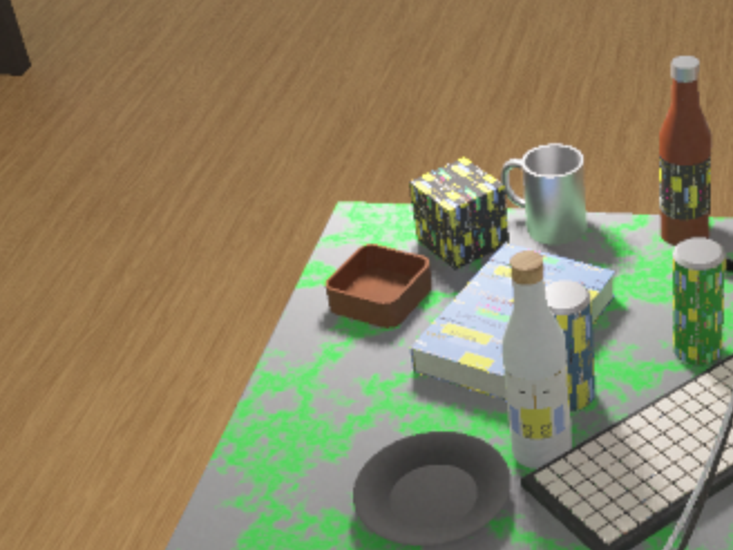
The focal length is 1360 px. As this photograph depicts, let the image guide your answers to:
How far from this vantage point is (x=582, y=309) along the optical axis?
1.300 m

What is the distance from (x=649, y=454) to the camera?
1.286m

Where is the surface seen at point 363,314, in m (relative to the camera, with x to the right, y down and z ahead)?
(-0.003, 0.044, 1.537)

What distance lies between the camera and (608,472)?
4.190ft

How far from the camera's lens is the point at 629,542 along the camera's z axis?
1.209m

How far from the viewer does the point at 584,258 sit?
5.198 ft

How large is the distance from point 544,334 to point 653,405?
0.187 meters

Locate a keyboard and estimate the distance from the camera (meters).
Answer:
[673,443], 1.297 meters

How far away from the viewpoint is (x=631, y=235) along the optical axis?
160.8 centimetres

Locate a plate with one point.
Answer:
[432,488]

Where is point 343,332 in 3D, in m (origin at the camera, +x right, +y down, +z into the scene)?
(-0.025, 0.063, 1.535)

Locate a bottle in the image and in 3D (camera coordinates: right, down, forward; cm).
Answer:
[535,367], at (15.4, 8.5, 124.1)

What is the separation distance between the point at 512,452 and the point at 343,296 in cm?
30.3

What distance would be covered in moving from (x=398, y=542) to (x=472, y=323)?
299mm

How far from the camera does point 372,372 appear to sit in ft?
4.831

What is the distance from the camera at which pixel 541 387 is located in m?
1.256
